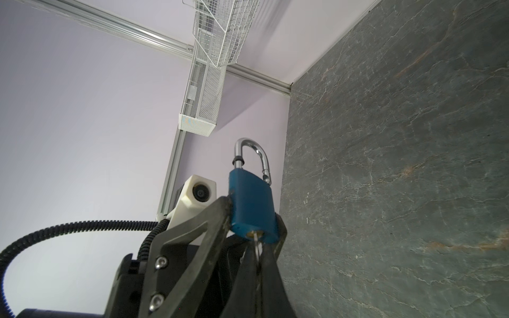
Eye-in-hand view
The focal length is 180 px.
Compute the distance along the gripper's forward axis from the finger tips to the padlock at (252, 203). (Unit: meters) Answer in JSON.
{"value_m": 0.022}
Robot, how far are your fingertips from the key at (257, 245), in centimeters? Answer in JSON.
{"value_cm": 0.4}
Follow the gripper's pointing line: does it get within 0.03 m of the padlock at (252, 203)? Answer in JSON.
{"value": true}
